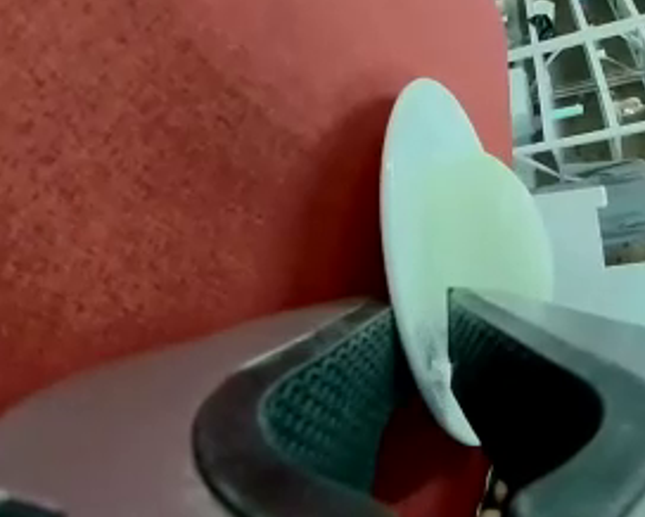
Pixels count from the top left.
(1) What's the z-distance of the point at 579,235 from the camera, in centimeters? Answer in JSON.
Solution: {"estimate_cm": 43.2}
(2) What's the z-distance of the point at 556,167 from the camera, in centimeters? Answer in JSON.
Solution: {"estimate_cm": 188.3}
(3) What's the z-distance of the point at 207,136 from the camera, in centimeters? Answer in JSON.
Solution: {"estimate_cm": 7.8}
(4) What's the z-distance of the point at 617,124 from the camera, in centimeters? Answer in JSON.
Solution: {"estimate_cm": 146.8}
